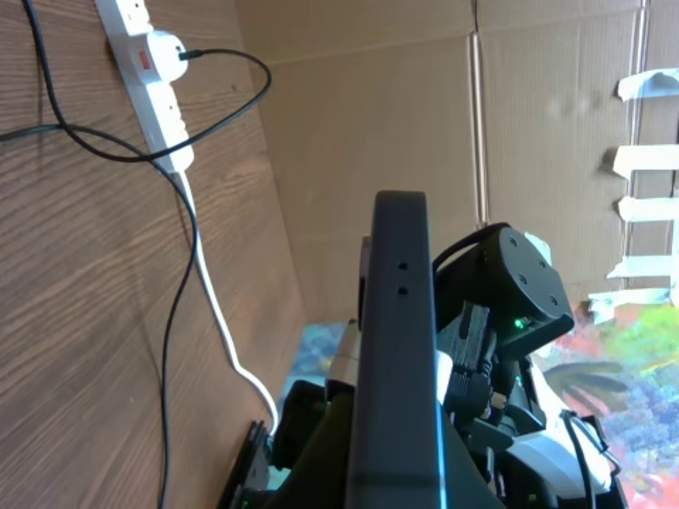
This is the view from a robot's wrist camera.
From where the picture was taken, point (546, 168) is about 36.1 in away.
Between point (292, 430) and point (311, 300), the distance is 35.3 in.
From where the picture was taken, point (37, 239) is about 14.9 in away.
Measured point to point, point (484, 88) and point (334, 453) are 36.4 in apart.
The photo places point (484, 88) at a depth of 34.5 in.
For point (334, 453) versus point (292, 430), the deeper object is point (292, 430).
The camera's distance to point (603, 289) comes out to 39.4 in.
